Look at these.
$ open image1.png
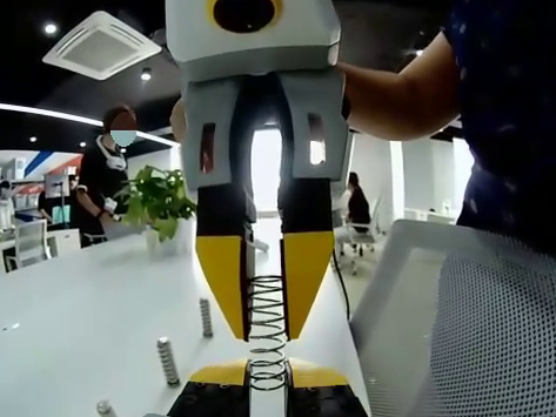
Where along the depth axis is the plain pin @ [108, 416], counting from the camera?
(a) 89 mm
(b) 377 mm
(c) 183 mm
(a) 89 mm
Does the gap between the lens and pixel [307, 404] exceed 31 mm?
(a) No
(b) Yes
(b) Yes
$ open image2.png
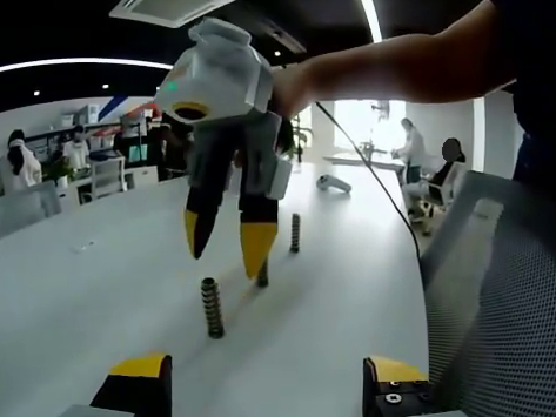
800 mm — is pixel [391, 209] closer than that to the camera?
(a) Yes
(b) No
(a) Yes
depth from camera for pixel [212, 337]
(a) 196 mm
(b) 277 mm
(a) 196 mm
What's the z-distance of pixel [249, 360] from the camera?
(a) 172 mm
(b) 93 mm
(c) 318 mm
(a) 172 mm
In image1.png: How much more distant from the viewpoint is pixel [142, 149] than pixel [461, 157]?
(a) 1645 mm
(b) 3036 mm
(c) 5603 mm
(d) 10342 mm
(a) 1645 mm
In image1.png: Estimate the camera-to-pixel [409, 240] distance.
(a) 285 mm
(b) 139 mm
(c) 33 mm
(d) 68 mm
(a) 285 mm
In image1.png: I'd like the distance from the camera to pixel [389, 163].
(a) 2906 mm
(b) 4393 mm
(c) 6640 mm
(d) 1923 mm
(b) 4393 mm
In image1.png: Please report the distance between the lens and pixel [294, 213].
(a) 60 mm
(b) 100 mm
(b) 100 mm
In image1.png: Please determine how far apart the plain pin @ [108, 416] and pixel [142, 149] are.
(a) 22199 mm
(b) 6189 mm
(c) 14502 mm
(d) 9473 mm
(b) 6189 mm
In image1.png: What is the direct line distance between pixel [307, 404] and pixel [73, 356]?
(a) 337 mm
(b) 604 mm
(a) 337 mm
